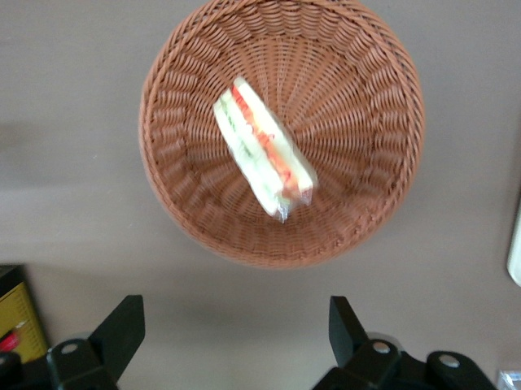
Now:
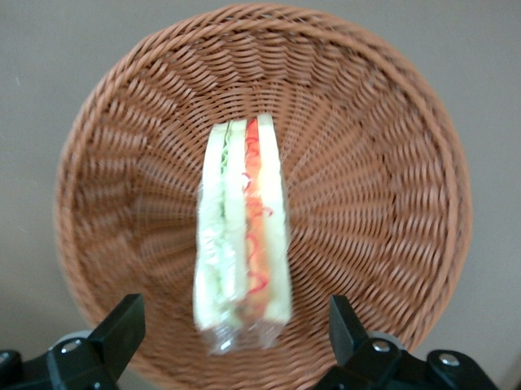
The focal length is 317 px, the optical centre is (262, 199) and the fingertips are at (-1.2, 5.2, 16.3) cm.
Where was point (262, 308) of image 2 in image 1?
[296, 186]
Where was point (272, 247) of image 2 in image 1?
[283, 153]
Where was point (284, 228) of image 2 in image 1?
[286, 140]
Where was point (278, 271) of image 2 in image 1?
[293, 164]
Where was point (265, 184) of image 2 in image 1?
[261, 122]
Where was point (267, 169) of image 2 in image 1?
[258, 113]
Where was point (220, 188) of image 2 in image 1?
[239, 140]
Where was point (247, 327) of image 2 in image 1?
[293, 199]
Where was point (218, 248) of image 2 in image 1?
[257, 171]
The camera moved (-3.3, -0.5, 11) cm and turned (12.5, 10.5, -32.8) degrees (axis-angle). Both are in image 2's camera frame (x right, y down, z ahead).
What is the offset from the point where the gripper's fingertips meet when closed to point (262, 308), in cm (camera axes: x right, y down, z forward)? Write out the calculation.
In image 1: (296, 186)
Lens distortion: small
Without the rotation = (296, 186) rotated by (-12.5, -10.5, 32.8) degrees = (223, 257)
Parallax in y = 257 - 308 = -51 px
Pixels from centre = 257 - 199 = 58 px
Depth = (focal length * move down - pixels from centre * move ahead) / parallax = (317 * (-0.5) - 58 * 11) / (-51) = (-158.5 - 638) / (-51) = -796.5 / (-51) = 15.6 cm
Right of the camera = (x - centre x) * depth / focal length = (262 - 262) * 15.6 / 317 = 0.0 cm
Down from the camera = (y - centre y) * depth / focal length = (308 - 199) * 15.6 / 317 = 5.4 cm
Offset = (right, down, depth) - fingertips = (0.0, 5.4, 15.6) - (-1.2, 5.2, 16.3) = (1.2, 0.2, -0.7) cm
Between the fingers? yes
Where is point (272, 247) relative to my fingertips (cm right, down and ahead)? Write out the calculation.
In image 1: (283, 153)
Lens distortion: small
Without the rotation = (283, 153) rotated by (-12.5, -10.5, 32.8) degrees = (230, 221)
Parallax in x = 230 - 272 = -42 px
Pixels from centre = 230 - 262 = -32 px
Depth = (focal length * move right - pixels from centre * move ahead) / parallax = (317 * (-3.3) - (-32) * 11) / (-42) = (-1046.1 - (-352)) / (-42) = -694.1 / (-42) = 16.5 cm
Right of the camera = (x - centre x) * depth / focal length = (272 - 262) * 16.5 / 317 = 0.5 cm
Down from the camera = (y - centre y) * depth / focal length = (247 - 199) * 16.5 / 317 = 2.5 cm
Offset = (right, down, depth) - fingertips = (0.5, 2.5, 16.5) - (-1.2, 5.2, 16.3) = (1.7, -2.7, 0.2) cm
Between the fingers? no
